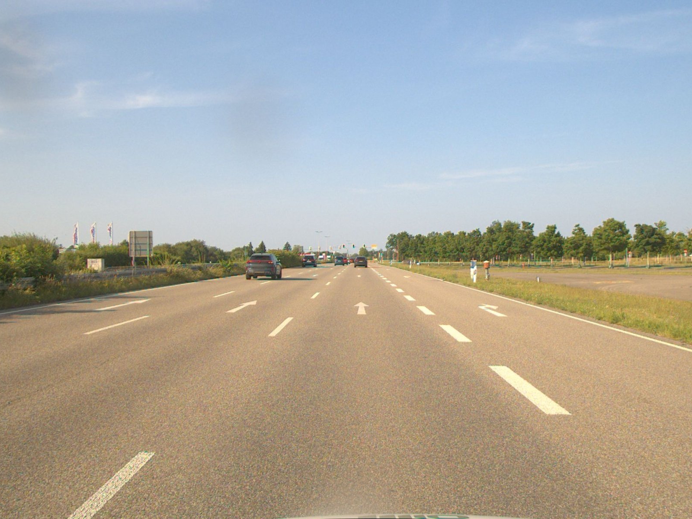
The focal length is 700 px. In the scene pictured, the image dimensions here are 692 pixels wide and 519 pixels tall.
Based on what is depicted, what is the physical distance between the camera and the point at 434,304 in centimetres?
2235

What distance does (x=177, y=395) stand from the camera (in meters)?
7.68

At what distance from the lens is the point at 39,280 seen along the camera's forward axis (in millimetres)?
22651

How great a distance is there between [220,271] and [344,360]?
36598mm

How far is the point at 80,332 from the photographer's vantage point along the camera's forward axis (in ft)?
45.1

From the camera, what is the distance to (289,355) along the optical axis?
1071 cm

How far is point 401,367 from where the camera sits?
31.6ft

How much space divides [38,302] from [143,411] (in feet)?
51.2

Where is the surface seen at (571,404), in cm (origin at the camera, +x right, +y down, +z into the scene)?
(239, 146, 731)

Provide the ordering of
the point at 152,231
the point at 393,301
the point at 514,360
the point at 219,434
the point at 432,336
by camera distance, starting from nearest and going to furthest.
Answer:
the point at 219,434 → the point at 514,360 → the point at 432,336 → the point at 393,301 → the point at 152,231

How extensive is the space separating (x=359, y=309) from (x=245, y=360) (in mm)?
9909

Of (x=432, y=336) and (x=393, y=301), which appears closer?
(x=432, y=336)

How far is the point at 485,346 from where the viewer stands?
11.9m

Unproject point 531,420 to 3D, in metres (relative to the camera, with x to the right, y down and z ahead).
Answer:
(1.76, 1.46, 6.56)

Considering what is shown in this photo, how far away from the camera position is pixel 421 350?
1133cm

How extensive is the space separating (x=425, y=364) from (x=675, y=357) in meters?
4.06

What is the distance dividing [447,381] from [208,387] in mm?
2873

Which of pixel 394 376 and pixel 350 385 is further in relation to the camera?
pixel 394 376

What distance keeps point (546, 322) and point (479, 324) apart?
1758mm

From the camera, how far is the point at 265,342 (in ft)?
40.6

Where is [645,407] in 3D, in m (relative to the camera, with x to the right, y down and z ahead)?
(3.12, 1.46, 7.15)

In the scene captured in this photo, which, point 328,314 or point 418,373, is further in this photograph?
point 328,314

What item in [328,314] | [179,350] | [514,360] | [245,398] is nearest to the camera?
[245,398]
